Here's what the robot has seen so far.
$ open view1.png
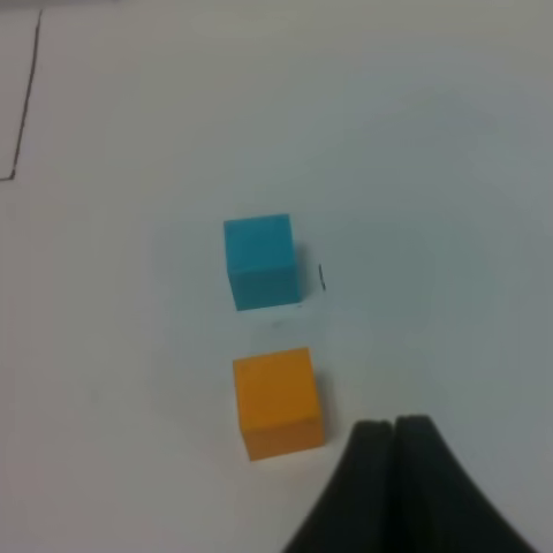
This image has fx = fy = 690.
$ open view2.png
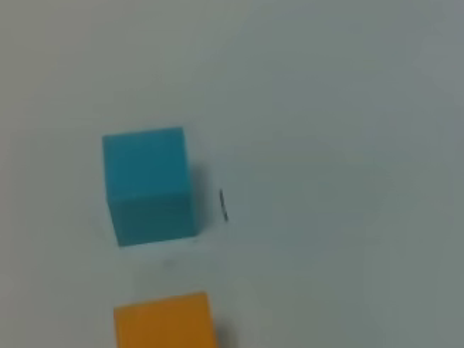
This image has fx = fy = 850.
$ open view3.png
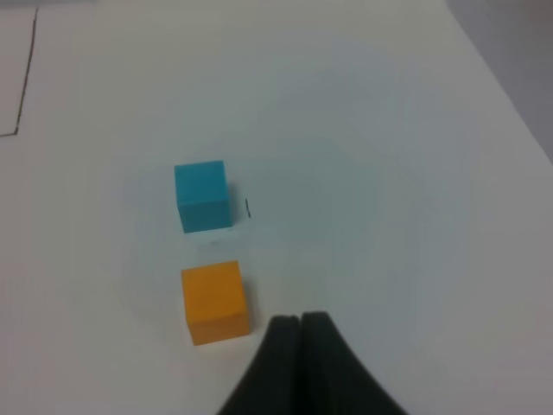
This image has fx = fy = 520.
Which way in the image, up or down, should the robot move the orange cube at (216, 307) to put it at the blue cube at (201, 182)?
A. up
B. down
A. up
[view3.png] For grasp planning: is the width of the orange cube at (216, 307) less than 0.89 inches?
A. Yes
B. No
B. No
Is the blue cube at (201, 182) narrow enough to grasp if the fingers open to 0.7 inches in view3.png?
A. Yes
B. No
B. No
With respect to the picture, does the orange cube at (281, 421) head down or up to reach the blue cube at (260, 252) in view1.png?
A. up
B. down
A. up
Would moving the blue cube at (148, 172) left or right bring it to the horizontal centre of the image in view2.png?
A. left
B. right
B. right
